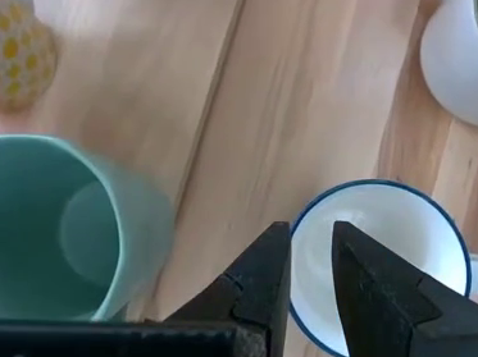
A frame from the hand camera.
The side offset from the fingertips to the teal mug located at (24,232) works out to 14.0 cm left.
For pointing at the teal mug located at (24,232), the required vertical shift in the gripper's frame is down.
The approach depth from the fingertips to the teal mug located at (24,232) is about 9.2 cm.
